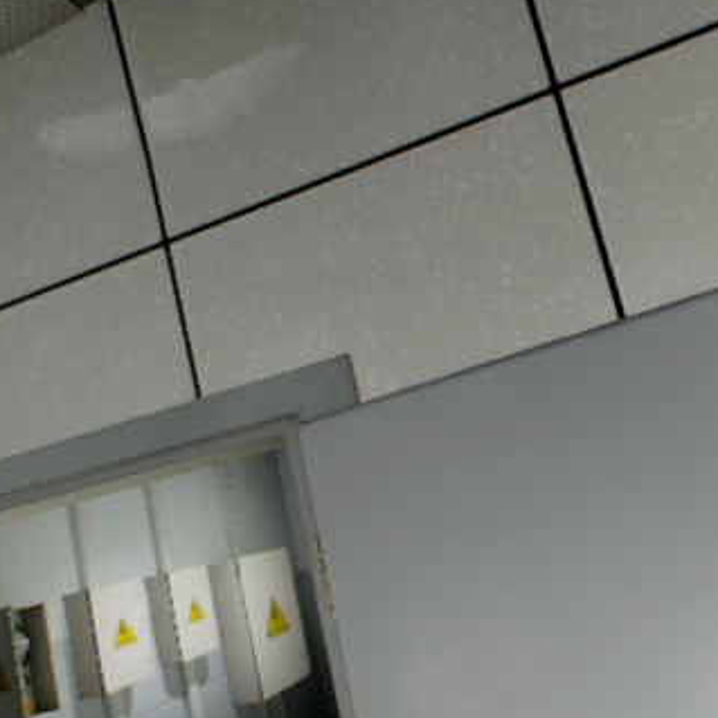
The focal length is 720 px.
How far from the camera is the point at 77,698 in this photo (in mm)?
3410

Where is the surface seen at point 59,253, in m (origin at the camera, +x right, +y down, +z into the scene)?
(-0.78, -0.26, 2.00)

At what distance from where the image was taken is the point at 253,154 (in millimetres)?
1806

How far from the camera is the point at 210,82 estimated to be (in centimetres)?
188

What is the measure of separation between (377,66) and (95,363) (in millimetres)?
1001

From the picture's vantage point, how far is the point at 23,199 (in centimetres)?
208

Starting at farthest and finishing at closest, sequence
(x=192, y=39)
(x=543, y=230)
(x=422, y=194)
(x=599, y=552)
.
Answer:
(x=192, y=39), (x=422, y=194), (x=543, y=230), (x=599, y=552)

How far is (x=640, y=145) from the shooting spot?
1.45 meters

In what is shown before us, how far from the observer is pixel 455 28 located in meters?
1.64

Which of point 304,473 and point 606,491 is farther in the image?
point 304,473

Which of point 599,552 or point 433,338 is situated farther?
point 433,338

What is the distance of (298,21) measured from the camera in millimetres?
1807

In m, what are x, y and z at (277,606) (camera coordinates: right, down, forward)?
(-0.54, 1.70, 4.80)

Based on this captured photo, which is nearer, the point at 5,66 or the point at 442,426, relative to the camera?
the point at 442,426

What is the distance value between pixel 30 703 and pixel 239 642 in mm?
1491

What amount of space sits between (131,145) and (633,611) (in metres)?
1.63

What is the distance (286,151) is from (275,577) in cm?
372

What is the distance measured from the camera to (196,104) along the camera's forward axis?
189 centimetres

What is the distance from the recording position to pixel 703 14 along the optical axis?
1440mm

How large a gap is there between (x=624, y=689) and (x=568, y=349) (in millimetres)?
584

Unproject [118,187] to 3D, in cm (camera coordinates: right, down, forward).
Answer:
(-61, -42, 195)

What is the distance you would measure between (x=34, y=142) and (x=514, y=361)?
1.51 metres

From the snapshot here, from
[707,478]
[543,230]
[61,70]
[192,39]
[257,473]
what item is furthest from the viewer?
[257,473]
